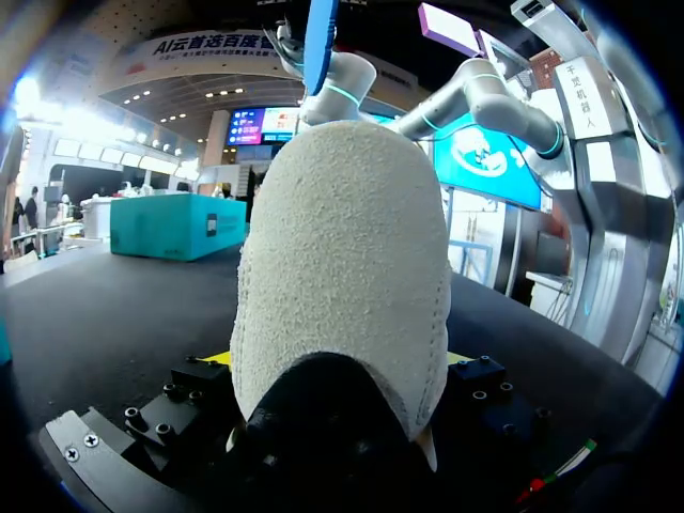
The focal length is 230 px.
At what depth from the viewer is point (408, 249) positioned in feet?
0.20

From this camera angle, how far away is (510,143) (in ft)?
4.14

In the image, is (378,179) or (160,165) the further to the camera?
(160,165)

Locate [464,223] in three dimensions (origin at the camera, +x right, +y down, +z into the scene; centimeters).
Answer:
(217.2, -66.5, 350.4)

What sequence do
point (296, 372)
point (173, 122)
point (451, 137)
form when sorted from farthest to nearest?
point (173, 122) → point (451, 137) → point (296, 372)

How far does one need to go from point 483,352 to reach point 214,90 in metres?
7.69

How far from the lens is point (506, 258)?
1.62m

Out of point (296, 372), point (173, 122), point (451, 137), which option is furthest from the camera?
point (173, 122)

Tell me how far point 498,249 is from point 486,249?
1.766ft

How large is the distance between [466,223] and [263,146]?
19.923 feet

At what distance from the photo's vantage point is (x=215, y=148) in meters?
5.55

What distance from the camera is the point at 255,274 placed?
0.06 meters

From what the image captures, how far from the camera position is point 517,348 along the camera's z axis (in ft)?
0.57

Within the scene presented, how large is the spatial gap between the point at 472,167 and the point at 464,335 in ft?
5.25

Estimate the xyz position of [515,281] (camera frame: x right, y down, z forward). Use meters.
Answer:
(1.567, 0.177, 1.573)

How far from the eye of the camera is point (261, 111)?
5809 millimetres

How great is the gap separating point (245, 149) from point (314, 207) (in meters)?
7.43

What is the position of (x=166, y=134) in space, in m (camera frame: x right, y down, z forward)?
(-5.251, -3.855, 4.467)

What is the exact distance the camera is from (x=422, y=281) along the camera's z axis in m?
0.06

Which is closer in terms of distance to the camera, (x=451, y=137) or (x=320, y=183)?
(x=320, y=183)

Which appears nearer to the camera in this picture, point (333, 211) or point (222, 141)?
point (333, 211)

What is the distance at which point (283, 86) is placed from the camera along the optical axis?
5.19 meters

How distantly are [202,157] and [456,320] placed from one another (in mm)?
7694
